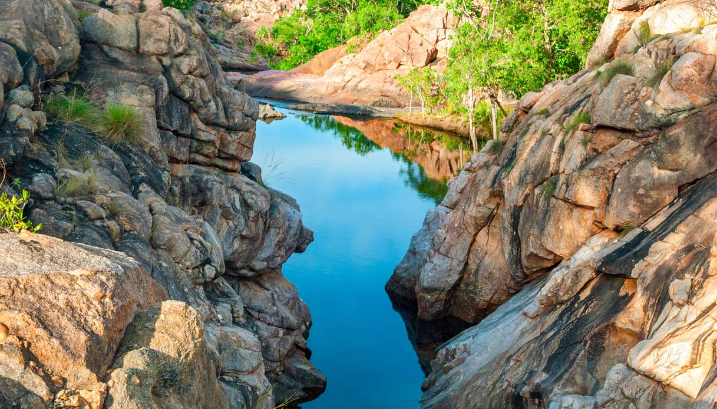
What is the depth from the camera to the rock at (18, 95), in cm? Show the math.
Opposite edges: (6, 98), (35, 98)
True size parallel to the image plane ≈ 38.4 cm
Apparent size = 35 - 6 = 29 px
Focal length ≈ 680 px
Depth = focal length * true size / apparent size = 680 * 38.4 / 29 = 900.4 cm
